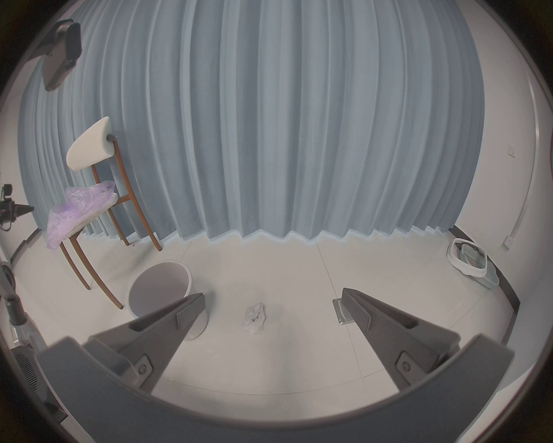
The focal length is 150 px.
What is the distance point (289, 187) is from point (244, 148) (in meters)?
0.29

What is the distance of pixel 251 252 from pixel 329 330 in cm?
54.6

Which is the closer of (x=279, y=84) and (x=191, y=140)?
(x=279, y=84)

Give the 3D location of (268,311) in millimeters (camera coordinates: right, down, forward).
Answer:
(-29, 356, 540)

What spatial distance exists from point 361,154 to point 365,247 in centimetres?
55.0

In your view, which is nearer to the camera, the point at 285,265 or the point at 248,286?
the point at 248,286

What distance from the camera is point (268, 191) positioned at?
2.563ft

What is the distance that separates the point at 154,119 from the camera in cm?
48.9

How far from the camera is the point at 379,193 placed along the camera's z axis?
2.489 ft

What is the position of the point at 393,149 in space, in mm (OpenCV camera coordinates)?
(625, -383, 615)

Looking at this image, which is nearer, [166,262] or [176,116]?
[166,262]

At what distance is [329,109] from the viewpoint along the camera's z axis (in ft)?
1.73

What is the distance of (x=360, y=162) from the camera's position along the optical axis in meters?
0.67

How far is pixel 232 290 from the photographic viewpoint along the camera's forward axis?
61.6cm

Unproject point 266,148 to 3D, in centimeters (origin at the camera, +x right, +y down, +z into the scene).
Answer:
(-4.1, -34.9, 66.7)

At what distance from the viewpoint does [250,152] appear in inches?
26.40

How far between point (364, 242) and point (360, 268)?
245 mm

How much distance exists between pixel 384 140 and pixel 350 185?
0.997 ft

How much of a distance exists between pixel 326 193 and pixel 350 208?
0.17m

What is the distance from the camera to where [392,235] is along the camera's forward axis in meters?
0.93

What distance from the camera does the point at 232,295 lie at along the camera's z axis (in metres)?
0.60
